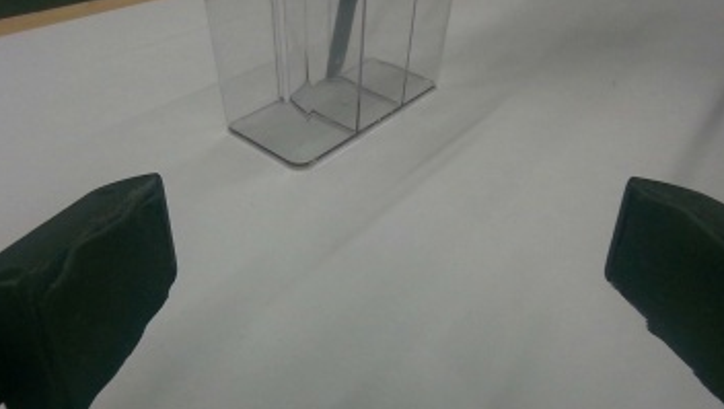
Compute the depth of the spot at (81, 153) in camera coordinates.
22.4 cm

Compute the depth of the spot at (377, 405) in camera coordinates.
13.5 cm

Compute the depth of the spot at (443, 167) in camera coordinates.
23.0 cm

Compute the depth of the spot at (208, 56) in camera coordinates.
31.5 cm

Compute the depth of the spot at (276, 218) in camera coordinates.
19.6 cm

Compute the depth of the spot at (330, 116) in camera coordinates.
21.9 cm

